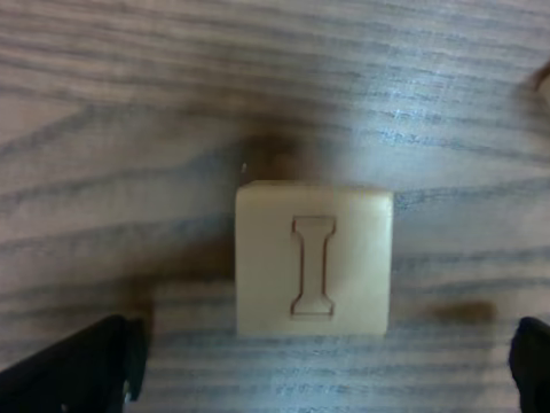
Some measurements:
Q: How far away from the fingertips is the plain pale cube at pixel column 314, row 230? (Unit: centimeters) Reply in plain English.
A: Distance from the fingertips to the plain pale cube at pixel column 314, row 230: 3.9 cm.
